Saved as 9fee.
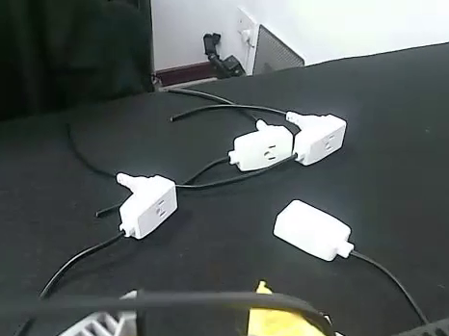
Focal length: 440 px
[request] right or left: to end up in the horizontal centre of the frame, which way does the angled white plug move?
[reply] Left.
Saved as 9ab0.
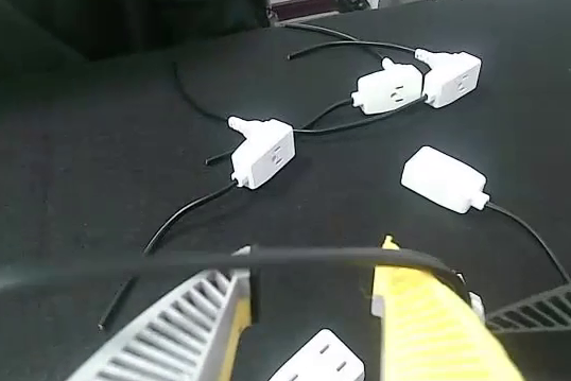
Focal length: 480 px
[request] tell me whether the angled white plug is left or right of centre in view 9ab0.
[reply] Right.
